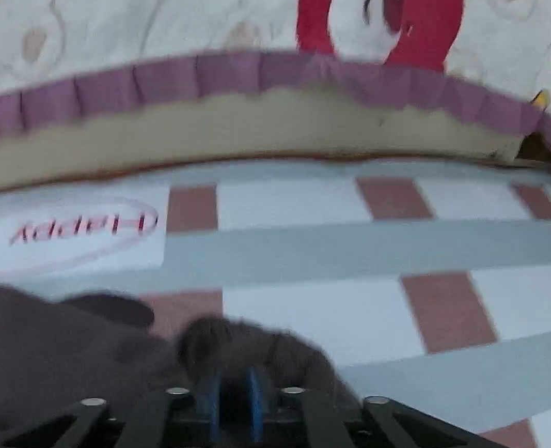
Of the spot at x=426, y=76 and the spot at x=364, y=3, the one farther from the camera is the spot at x=426, y=76.
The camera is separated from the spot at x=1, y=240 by 0.32 meters.
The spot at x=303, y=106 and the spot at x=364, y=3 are 0.12 meters apart.
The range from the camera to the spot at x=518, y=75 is 0.36 meters.
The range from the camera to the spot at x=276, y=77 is 0.34 meters.
